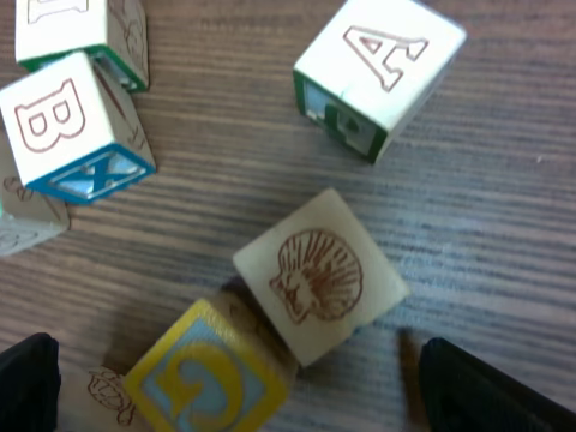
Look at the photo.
how far away is the small pale wooden cube seen at (319, 275) from the camera in this shot
I need it in mm. No need to be exact.
Answer:
88 mm
To grasp the small pale wooden cube seen at (319, 275), what opening width is needed (mm)? No need to be exact.
Answer:
29 mm
The pale printed cube seen at (61, 25) is how far from the camera (mm)? No need to be exact.
Answer:
111 mm
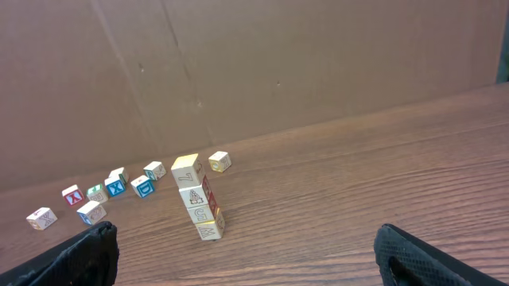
how far away is the small pale wooden cube seen at (188, 170) from the camera in this shot
I need it in mm. No need to be exact.
Answer:
311 mm
The pale printed cube seen at (211, 229) is how far from the camera (mm)? No need to be exact.
Answer:
350 mm
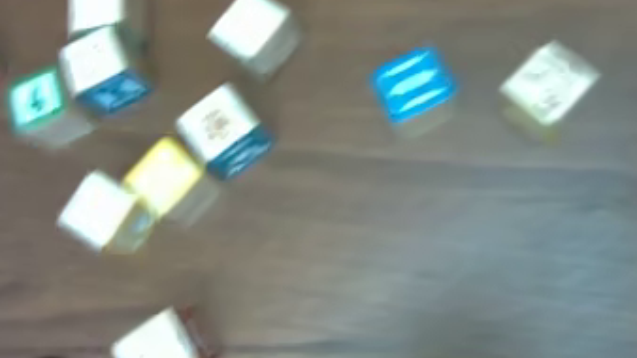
how far away is the pale printed cube seen at (257, 31) from the camera in this shot
I need it in mm. No need to be exact.
Answer:
313 mm
The blue-faced cube seen at (411, 80) is how far from the camera (mm)? No need to be exact.
Answer:
291 mm
